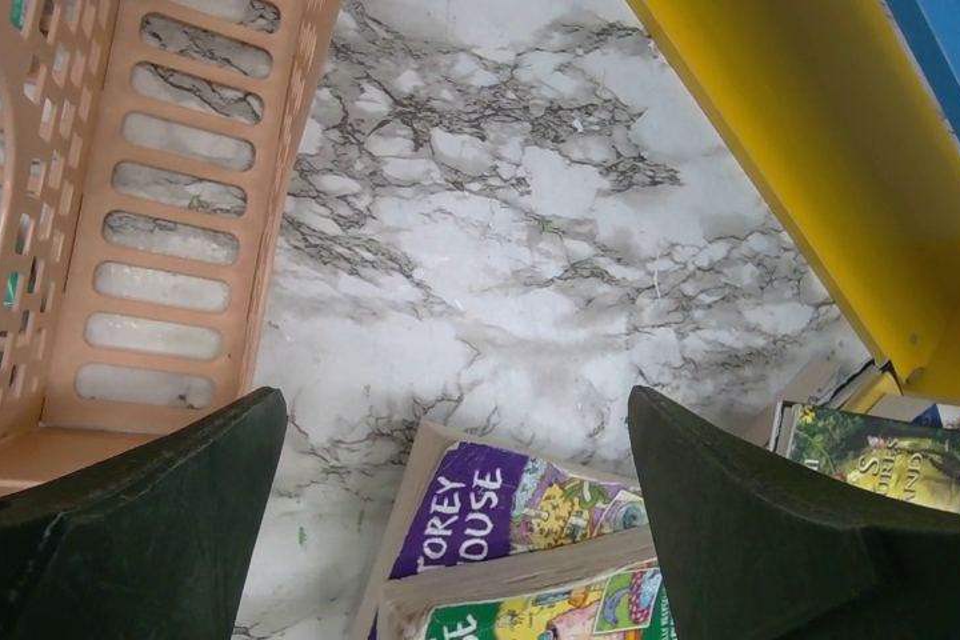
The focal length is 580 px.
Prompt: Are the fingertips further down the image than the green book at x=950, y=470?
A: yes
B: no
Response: B

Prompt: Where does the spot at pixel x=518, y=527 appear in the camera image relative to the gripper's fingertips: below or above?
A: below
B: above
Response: A

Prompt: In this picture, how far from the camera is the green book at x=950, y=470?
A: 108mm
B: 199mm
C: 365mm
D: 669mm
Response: C

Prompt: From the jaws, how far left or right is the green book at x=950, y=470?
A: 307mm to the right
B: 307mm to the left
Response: A

